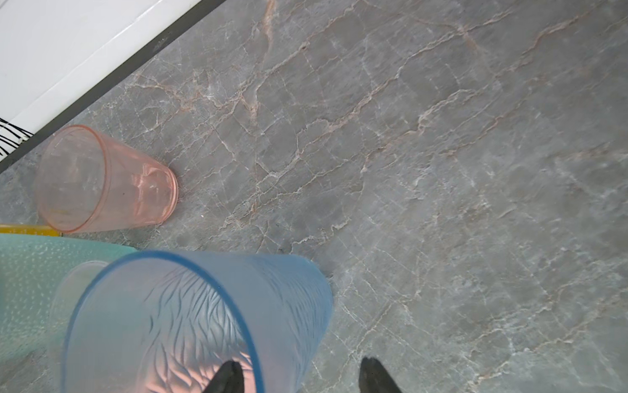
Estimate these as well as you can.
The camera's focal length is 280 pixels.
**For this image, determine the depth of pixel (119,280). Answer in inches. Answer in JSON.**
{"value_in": 3.9}

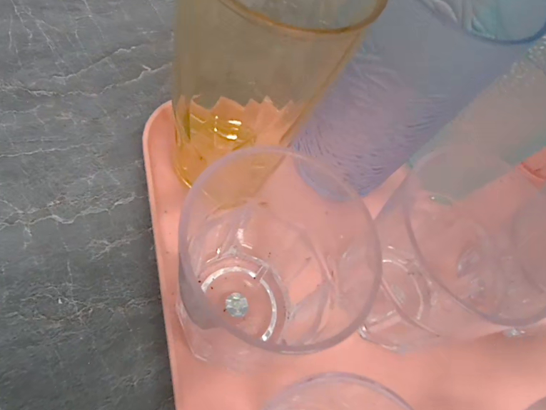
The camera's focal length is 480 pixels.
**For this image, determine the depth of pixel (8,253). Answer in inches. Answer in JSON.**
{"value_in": 9.6}

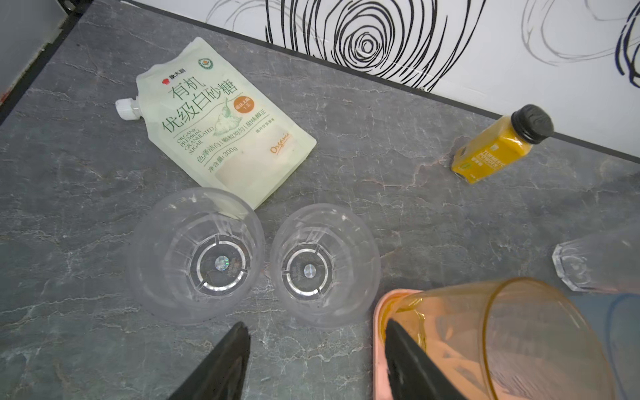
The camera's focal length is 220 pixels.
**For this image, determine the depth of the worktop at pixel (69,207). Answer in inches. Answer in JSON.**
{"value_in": 8.5}

